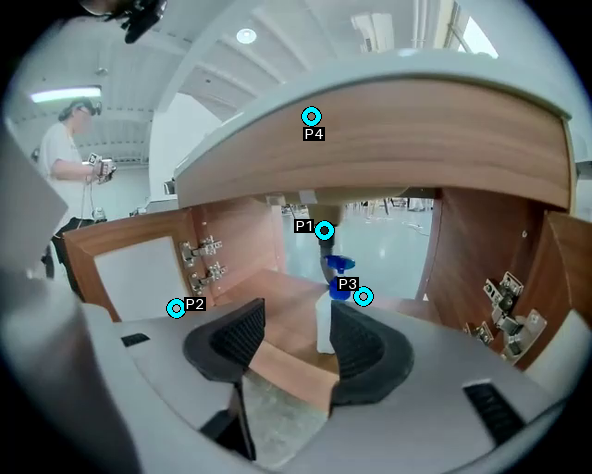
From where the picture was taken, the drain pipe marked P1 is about 0.285 meters away.
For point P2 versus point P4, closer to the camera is point P4.
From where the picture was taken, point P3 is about 0.320 meters away.
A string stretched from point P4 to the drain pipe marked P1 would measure 0.220 meters.
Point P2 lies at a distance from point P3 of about 0.456 meters.
